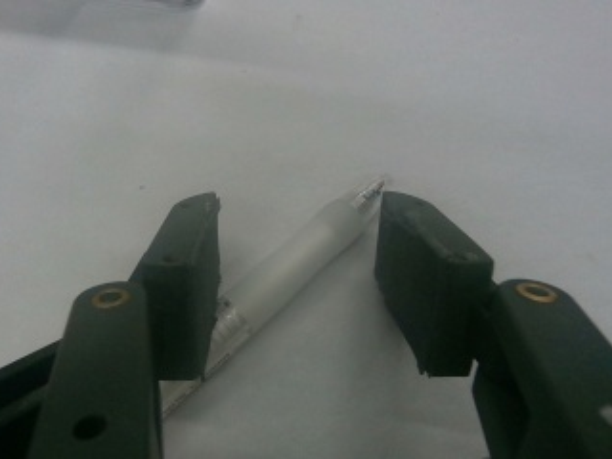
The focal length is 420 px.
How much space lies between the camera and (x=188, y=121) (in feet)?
0.412

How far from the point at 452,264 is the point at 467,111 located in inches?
3.20

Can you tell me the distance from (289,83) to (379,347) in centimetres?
8.6

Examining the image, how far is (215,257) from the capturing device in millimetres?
89

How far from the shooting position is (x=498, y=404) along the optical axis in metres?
0.067

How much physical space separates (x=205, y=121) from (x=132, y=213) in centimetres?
3.7

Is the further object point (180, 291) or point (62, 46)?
point (62, 46)

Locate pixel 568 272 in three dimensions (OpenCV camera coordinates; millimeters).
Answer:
(68, 11, 114)

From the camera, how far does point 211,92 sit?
131 mm

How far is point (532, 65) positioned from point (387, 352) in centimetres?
11.1

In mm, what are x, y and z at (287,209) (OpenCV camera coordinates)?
(-5, -6, 115)

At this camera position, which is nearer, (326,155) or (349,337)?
(349,337)

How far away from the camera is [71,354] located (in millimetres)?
53

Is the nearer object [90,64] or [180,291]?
[180,291]

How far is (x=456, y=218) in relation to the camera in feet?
0.387

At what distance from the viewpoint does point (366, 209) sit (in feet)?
0.380

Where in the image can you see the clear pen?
(301, 259)

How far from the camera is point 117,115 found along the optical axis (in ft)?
0.408
